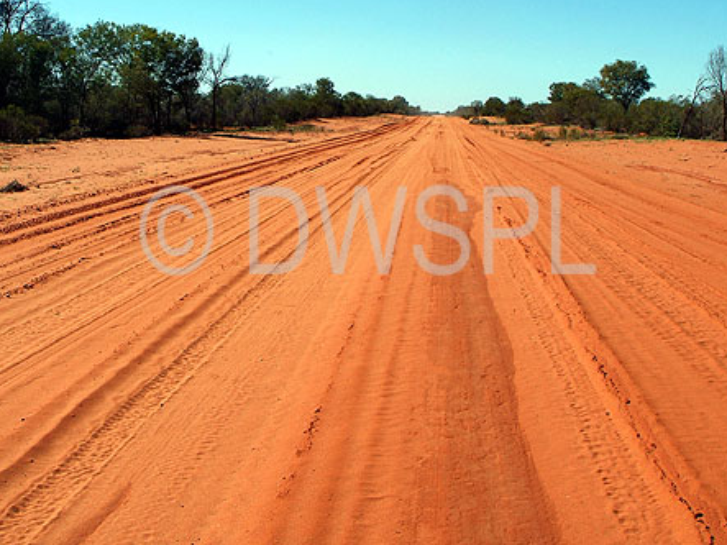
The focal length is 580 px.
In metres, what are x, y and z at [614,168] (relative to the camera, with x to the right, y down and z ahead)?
(8.86, -3.69, 20.54)

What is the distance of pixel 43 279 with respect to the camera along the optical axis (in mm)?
7209

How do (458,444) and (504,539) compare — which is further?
(458,444)

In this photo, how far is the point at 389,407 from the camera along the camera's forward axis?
4482mm

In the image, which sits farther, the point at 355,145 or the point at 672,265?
the point at 355,145

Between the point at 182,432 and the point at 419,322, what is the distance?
277 cm

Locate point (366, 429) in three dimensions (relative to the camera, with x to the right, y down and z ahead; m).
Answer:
(0.02, 1.13, 4.20)

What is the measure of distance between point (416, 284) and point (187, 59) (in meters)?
37.8

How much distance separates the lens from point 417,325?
6.01 metres

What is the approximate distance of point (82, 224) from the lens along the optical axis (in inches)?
402

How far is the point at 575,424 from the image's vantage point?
4276 millimetres

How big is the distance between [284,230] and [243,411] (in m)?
6.00

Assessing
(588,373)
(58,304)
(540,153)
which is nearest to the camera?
(588,373)

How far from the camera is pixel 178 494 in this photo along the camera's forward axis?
352 centimetres

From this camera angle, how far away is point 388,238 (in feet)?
31.4

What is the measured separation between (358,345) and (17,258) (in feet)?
17.8

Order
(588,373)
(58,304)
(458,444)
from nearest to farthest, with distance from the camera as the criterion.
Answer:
(458,444), (588,373), (58,304)

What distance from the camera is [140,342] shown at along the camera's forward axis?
18.2ft

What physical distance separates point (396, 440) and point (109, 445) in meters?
1.97

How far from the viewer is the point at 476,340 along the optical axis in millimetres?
5723

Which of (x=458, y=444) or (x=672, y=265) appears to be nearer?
(x=458, y=444)

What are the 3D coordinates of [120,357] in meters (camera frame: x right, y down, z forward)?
(-2.19, 0.76, 5.24)

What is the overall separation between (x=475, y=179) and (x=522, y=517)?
1439cm
